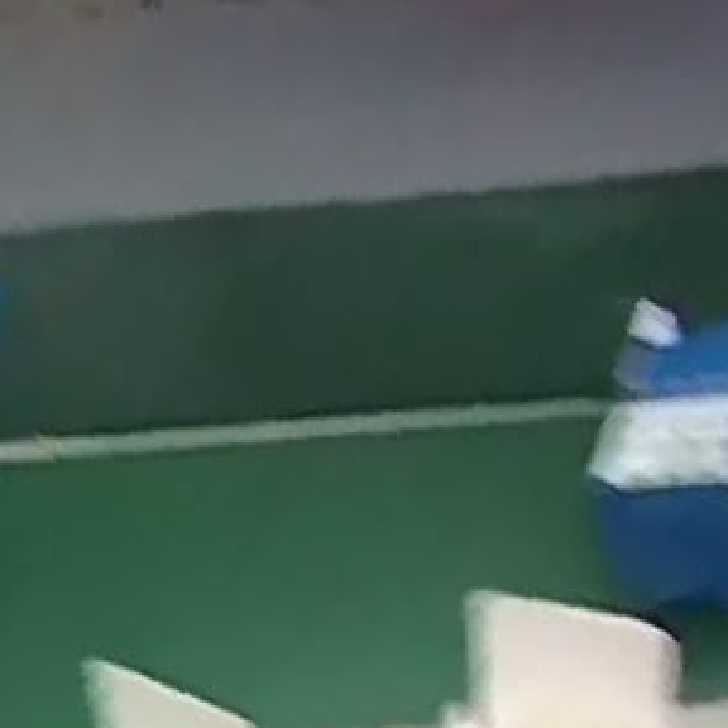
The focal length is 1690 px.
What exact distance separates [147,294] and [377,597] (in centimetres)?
36.2

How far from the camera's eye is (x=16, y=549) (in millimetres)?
1063

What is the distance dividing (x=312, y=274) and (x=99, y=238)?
0.160 meters

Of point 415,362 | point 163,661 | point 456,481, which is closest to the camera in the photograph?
point 456,481

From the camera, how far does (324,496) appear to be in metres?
1.002

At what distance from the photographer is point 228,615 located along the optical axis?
105.8cm

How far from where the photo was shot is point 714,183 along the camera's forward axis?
1361mm

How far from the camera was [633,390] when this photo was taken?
927 mm

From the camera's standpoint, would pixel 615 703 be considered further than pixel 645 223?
No

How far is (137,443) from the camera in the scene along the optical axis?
1018 millimetres

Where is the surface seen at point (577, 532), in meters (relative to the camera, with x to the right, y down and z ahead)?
(0.123, 0.097, 0.974)

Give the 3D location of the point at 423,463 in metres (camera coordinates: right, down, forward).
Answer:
(0.034, 0.058, 0.976)

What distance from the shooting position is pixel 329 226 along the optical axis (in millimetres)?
1268

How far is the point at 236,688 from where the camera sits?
3.535 ft

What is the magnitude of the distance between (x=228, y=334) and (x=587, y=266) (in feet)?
0.935

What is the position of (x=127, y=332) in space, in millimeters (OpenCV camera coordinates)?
(-179, -24, 1292)

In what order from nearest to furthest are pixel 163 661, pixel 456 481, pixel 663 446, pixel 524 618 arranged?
pixel 524 618, pixel 663 446, pixel 456 481, pixel 163 661

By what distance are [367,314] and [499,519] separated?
0.343m

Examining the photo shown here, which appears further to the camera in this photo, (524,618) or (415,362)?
(415,362)

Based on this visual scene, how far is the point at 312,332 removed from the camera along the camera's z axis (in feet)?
4.235

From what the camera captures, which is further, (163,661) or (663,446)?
(163,661)

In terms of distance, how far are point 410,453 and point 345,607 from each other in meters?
0.122

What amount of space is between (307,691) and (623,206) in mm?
499
